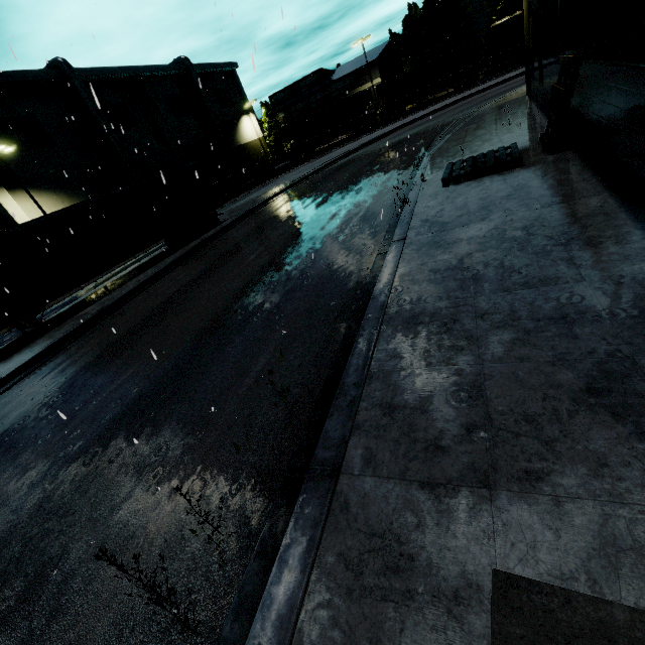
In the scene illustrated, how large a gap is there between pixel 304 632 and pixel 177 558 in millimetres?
1702

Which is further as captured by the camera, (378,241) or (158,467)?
(378,241)

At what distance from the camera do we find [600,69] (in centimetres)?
609

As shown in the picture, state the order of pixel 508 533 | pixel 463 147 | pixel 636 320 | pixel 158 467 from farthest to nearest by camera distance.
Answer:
1. pixel 463 147
2. pixel 158 467
3. pixel 636 320
4. pixel 508 533

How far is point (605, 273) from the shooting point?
154 inches

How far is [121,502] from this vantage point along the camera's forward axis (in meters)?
4.09

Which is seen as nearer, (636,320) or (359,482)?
(359,482)

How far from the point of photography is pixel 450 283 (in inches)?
196

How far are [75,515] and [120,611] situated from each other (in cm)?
184

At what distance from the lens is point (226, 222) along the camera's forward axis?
20016mm

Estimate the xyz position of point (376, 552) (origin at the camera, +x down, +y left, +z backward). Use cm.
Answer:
(169, -40, -237)

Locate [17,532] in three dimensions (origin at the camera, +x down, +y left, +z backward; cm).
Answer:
(282, 410, -433)

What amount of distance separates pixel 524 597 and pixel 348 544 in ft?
3.79

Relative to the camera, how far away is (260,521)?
3.20m

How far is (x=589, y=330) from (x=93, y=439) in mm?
7305

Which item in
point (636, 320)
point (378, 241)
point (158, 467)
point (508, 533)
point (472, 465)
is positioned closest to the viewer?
point (508, 533)

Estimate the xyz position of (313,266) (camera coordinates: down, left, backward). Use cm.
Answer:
(-149, 23, -861)

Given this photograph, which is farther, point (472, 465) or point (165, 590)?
point (165, 590)

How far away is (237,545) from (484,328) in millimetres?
3552

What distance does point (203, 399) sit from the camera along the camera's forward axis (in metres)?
5.33

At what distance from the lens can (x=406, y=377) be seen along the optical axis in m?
3.70

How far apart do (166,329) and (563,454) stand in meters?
8.81

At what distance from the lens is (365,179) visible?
53.0ft
